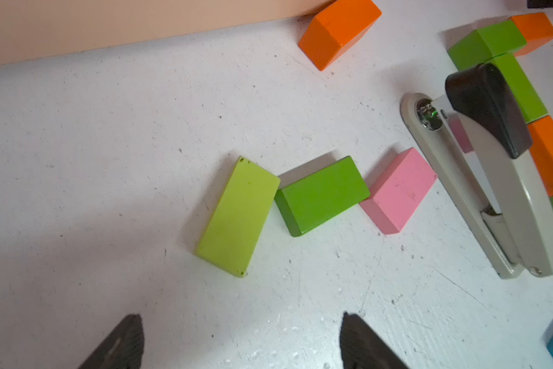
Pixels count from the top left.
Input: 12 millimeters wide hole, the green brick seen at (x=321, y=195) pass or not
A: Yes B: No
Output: B
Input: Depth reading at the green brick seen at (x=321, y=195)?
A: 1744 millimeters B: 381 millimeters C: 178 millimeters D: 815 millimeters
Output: C
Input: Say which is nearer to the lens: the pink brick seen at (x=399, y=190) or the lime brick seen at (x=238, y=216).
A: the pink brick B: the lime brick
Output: B
